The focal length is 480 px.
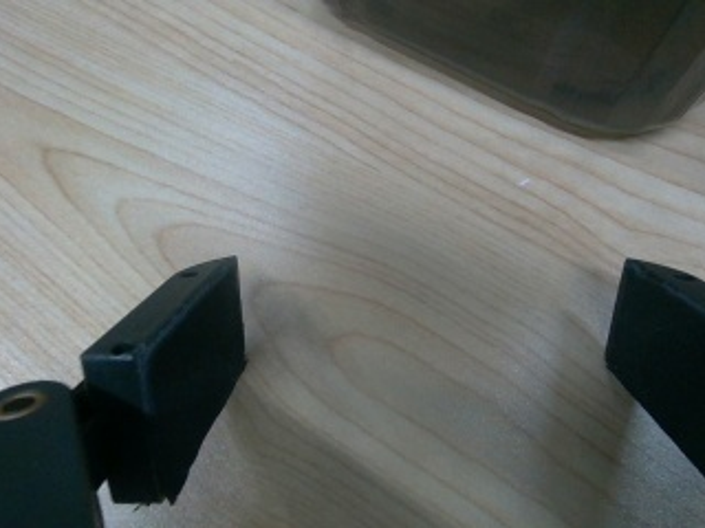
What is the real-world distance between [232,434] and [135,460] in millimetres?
34

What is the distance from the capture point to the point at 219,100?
140 mm

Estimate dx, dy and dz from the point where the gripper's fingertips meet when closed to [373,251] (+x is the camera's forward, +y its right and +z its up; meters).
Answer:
(0.002, -0.010, 0.009)

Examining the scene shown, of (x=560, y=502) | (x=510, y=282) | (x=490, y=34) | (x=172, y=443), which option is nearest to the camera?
(x=172, y=443)

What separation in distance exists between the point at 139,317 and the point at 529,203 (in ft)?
0.302

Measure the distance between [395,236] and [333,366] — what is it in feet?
0.114

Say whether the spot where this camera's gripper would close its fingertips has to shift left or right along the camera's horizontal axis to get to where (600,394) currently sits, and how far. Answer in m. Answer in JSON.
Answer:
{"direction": "right", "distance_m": 0.036}

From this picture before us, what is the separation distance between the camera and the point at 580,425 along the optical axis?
0.092 m

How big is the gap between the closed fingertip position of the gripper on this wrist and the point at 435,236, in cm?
1.4

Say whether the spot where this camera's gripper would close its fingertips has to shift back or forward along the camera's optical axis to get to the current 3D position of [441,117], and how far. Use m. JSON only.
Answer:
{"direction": "forward", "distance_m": 0.021}

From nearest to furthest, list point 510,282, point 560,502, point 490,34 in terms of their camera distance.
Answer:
point 560,502 → point 510,282 → point 490,34

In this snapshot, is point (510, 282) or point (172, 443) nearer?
point (172, 443)

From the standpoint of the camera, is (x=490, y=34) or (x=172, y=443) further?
(x=490, y=34)

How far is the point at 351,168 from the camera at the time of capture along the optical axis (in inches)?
4.96

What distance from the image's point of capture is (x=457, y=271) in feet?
0.362

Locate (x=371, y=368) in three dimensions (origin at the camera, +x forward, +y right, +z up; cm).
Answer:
(10.1, 0.4, -2.2)

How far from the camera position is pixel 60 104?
143mm

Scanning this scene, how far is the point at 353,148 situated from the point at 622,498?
0.100 m

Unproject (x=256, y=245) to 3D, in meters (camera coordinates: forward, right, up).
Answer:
(0.117, -0.023, 0.005)

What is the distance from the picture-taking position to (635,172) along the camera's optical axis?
4.75 inches

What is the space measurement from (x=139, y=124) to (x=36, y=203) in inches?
1.33

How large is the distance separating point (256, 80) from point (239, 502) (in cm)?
11.3

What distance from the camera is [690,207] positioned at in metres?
0.115

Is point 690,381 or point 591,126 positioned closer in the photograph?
point 690,381

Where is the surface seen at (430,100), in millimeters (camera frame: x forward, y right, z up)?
(136, 23, 47)

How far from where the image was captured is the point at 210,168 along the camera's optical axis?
0.129m

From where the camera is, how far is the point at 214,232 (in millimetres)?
119
